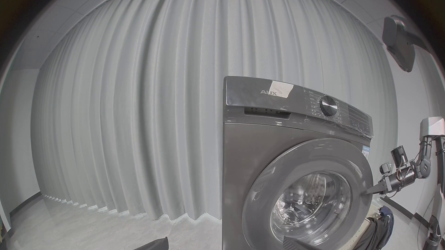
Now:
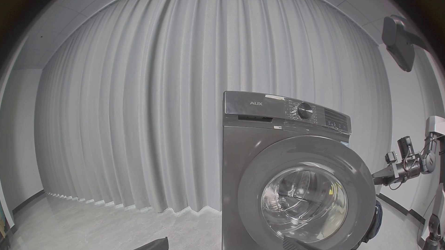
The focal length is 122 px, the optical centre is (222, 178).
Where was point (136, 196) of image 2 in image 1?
[129, 202]
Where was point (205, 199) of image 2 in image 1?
[204, 206]
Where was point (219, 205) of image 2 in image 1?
[219, 213]
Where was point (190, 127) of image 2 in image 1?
[186, 126]
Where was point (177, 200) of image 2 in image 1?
[173, 206]
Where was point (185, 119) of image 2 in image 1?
[180, 117]
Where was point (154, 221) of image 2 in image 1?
[148, 230]
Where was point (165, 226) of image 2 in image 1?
[160, 236]
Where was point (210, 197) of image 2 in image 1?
[209, 203]
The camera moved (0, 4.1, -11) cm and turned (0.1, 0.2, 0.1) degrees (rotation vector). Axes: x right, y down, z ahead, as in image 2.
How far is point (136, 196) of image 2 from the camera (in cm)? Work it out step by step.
Same point in image 1: (129, 202)
Lens distortion: too large to triangulate
Depth by eye ≈ 101.6 cm
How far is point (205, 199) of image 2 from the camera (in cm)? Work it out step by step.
Same point in image 1: (204, 206)
Lens distortion: small
Without the rotation = (204, 206) rotated by (-0.1, -0.2, -0.1) degrees = (204, 206)
Parallax in y = 206 − 199 = 7 px, too small to triangulate
Depth by eye ≈ 112.1 cm
